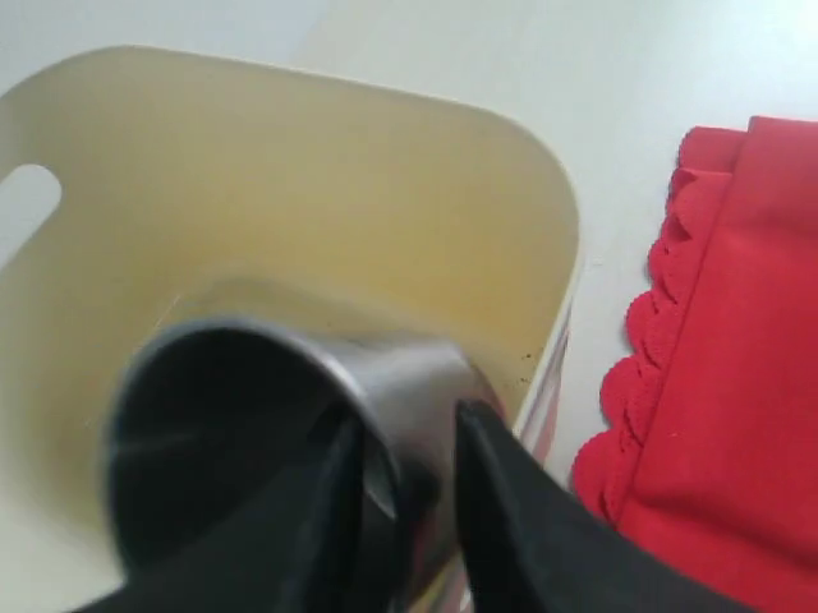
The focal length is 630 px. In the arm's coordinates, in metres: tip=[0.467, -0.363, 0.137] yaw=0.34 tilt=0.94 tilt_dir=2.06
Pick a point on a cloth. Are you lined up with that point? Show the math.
Cloth: at (703, 469)
Going straight down, the gripper lands at: (488, 568)
Offset right in the image ≈ 0.088 m
Offset up in the image ≈ 0.035 m
Image right, in the arm's axes = (cos(yaw), sin(yaw)) = (cos(0.34), sin(0.34)) = (0.943, 0.333)
Image up, in the arm's axes = (-sin(yaw), cos(yaw)) = (-0.333, 0.943)
Move = offset right · image right + offset up · image up = 0.088 · (0.943, 0.333) + 0.035 · (-0.333, 0.943) = (0.071, 0.062) m
New position = tip + move = (0.467, -0.363) + (0.071, 0.062) = (0.538, -0.301) m
Distance to move = √(0.071² + 0.062²) = 0.094 m
Lined up (within 0.02 m)? 0.094 ≥ 0.02, so no
